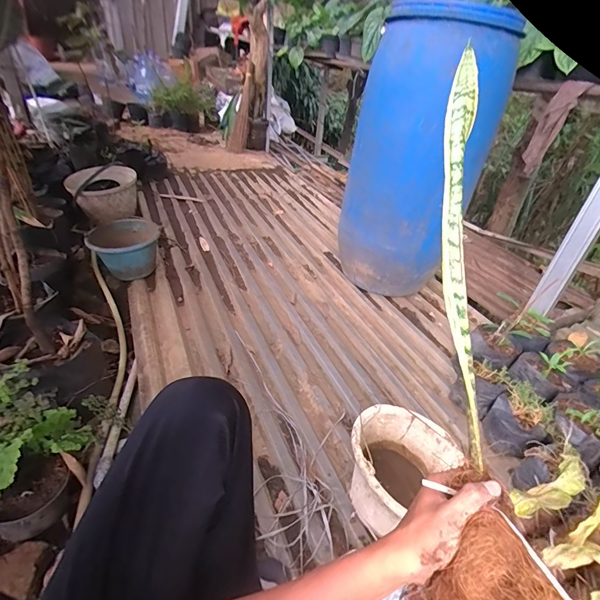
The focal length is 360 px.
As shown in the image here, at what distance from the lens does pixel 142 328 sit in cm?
112.6

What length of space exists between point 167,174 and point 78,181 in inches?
29.65

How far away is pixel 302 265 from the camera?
1.573 m

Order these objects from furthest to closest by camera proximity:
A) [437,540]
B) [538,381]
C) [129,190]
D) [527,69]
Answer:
1. [129,190]
2. [527,69]
3. [538,381]
4. [437,540]

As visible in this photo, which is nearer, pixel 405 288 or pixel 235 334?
pixel 235 334

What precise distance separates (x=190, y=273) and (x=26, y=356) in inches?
25.30

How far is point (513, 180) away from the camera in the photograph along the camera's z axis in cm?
201.8

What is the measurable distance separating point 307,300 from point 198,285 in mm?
418

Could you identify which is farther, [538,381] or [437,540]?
[538,381]

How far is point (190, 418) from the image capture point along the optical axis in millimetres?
399

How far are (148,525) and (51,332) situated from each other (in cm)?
73.6

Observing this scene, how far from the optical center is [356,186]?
134.6 cm

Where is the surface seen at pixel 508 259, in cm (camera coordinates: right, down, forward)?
(107.2, -20.8, 186.0)

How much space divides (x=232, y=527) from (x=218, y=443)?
0.112 m

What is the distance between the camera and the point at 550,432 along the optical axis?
2.850 feet

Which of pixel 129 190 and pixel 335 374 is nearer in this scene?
pixel 335 374

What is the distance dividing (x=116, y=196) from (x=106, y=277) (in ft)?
1.326

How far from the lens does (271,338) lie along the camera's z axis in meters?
1.184

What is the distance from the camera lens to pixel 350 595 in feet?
1.086

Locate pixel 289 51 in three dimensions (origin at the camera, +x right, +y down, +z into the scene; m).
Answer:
(-0.063, -1.502, 2.186)

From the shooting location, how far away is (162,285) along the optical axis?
1320mm

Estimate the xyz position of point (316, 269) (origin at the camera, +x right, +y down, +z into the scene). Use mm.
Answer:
(71, -134, 1575)

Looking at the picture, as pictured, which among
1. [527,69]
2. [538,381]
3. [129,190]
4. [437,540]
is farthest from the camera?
[129,190]
